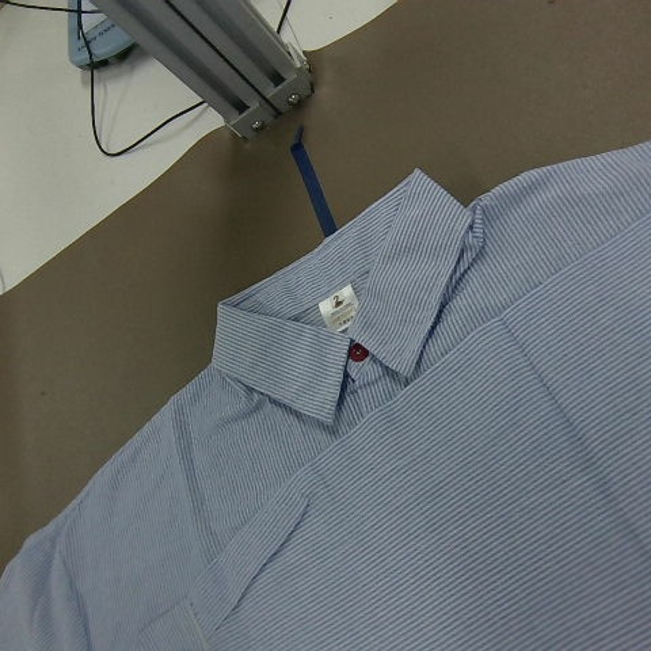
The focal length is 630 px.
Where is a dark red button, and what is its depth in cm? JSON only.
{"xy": [357, 351], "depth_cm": 37.6}
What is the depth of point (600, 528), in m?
0.291
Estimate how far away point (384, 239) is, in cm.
38.8
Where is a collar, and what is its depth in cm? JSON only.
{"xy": [418, 238], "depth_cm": 36.7}
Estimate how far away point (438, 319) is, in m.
0.361
